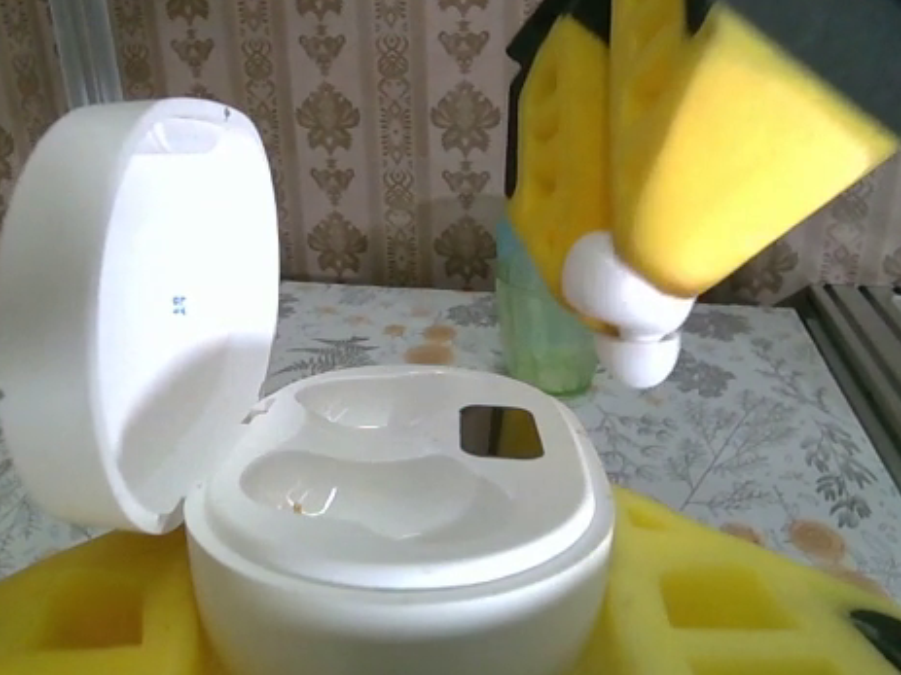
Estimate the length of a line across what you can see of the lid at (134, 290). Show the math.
True size ≈ 3.5 cm
Edges: (134, 102), (134, 530)
Size in the image = 530 - 102 = 428 px
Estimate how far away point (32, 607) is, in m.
0.063
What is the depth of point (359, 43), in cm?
73.8
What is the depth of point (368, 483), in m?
0.070
